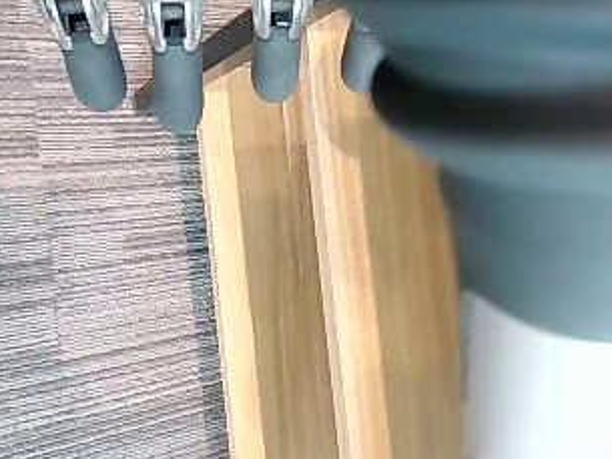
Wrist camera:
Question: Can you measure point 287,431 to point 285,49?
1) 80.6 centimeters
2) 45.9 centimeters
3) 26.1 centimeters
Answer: 2) 45.9 centimeters

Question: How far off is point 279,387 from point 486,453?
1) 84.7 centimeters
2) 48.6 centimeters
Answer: 2) 48.6 centimeters

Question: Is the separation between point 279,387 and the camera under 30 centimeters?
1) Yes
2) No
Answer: 2) No

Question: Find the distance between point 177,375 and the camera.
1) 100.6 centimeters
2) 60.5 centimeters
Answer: 2) 60.5 centimeters

